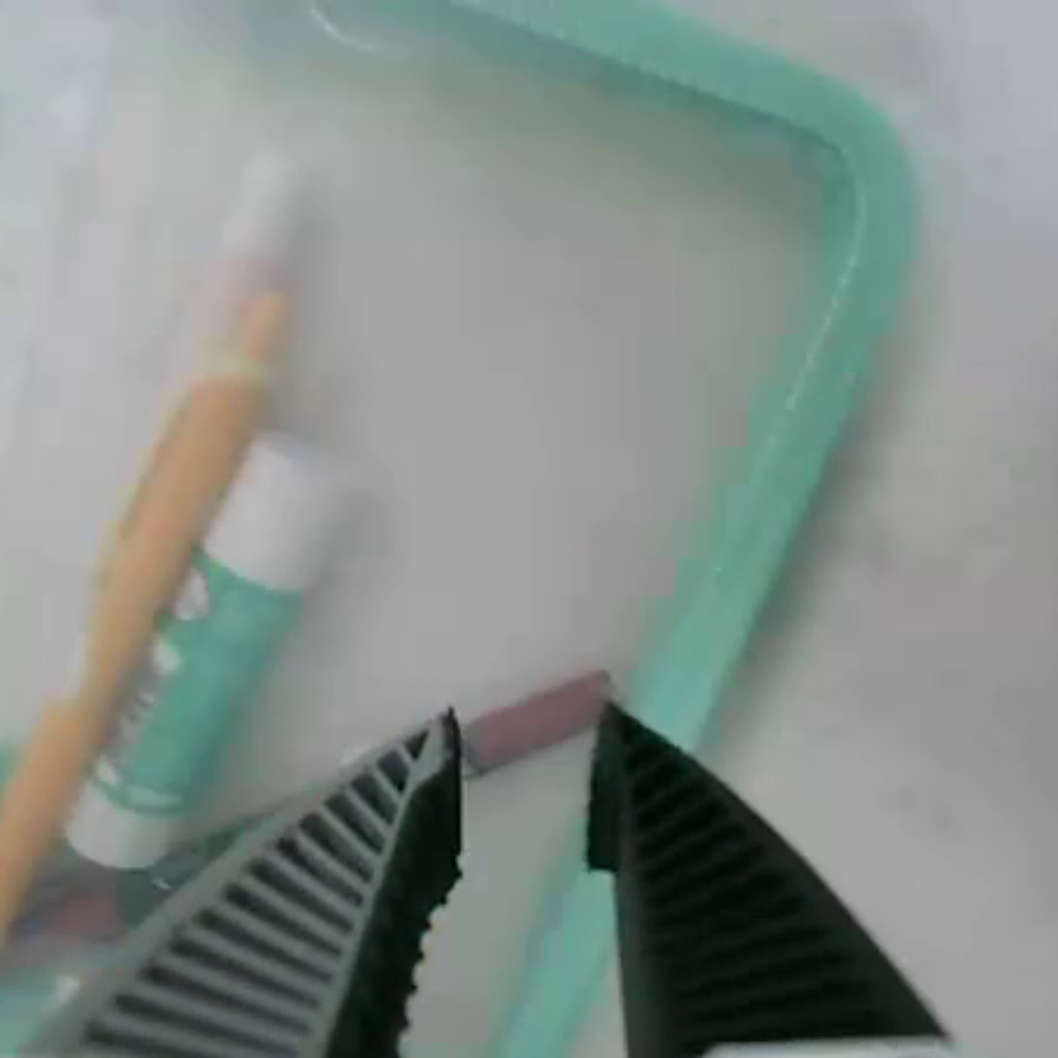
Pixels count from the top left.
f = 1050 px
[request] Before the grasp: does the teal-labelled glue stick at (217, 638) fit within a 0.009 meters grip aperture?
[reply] No.
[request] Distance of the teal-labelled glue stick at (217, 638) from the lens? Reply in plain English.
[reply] The distance from the camera to the teal-labelled glue stick at (217, 638) is 20 centimeters.
